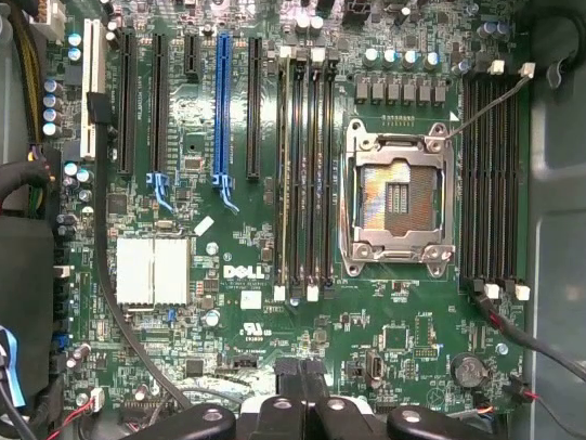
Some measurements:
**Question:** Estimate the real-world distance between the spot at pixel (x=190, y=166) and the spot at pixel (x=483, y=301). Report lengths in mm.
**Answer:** ~205 mm

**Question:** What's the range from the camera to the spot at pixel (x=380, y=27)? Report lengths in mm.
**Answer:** ~293 mm

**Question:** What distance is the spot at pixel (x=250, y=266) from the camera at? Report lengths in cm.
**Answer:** ~27.8 cm

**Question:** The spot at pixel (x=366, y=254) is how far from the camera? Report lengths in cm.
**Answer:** ~28.0 cm

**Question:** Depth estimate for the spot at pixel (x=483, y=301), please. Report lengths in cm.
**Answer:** ~26.9 cm

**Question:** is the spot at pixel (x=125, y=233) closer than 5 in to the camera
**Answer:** no

